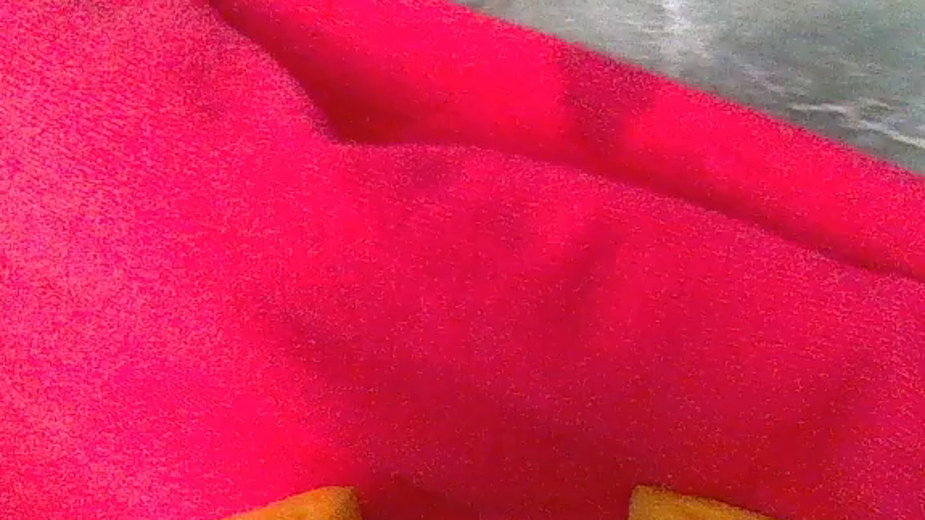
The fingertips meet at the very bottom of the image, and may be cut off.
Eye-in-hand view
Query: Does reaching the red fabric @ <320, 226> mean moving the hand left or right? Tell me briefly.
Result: The red fabric @ <320, 226> is positioned to the gripper's left.
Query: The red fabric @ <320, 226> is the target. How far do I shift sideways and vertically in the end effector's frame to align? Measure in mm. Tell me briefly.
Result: Move 26 millimetres to the left and 39 millimetres up.
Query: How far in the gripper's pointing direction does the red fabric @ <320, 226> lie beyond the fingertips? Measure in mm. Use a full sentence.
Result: Moving straight along its axis, the tool tip reaches the level of the red fabric @ <320, 226> after 18 millimetres.
